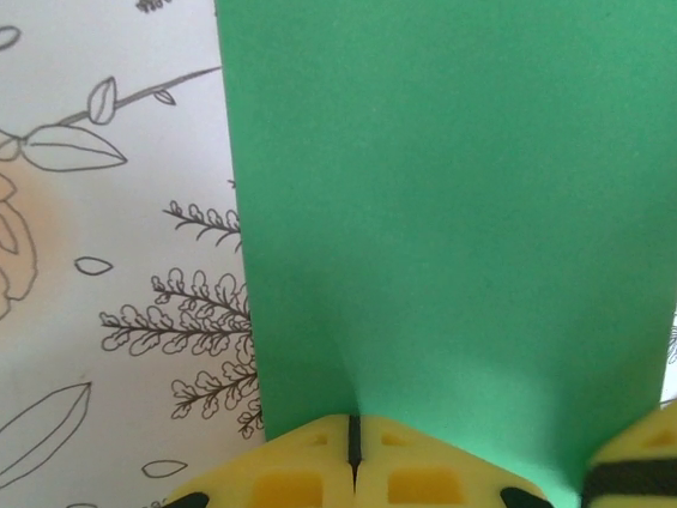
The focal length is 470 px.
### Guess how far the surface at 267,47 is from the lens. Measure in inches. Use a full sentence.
The surface at 267,47 lies at roughly 2.8 inches from the camera.

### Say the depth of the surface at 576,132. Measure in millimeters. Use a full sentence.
The depth of the surface at 576,132 is 98 millimeters.

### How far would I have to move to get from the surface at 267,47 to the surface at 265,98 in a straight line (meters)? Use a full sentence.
Measured in 3D, the distance from the surface at 267,47 to the surface at 265,98 is 0.007 meters.

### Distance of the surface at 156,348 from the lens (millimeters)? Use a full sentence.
In camera coordinates, the surface at 156,348 has a depth of 74 millimeters.

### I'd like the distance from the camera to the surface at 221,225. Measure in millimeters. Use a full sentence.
In camera coordinates, the surface at 221,225 has a depth of 74 millimeters.

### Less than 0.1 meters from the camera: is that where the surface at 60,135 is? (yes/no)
Yes

